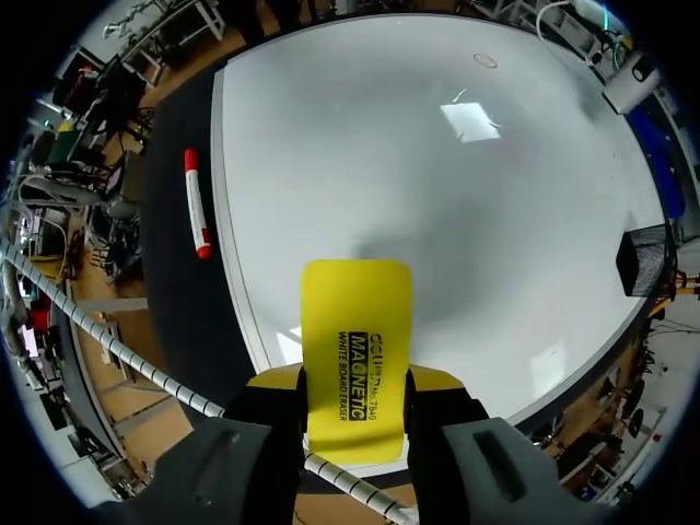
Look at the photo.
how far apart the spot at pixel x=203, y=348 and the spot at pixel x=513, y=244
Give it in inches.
About 12.4 in, straight-line.
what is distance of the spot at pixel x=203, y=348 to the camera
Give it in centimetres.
19.1 cm.
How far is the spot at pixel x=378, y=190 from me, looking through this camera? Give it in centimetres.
Estimated at 18.1 cm.
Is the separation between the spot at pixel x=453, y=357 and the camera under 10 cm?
No
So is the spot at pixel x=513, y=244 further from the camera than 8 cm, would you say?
Yes
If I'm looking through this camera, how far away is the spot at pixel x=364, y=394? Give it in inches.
It's roughly 3.4 in from the lens.
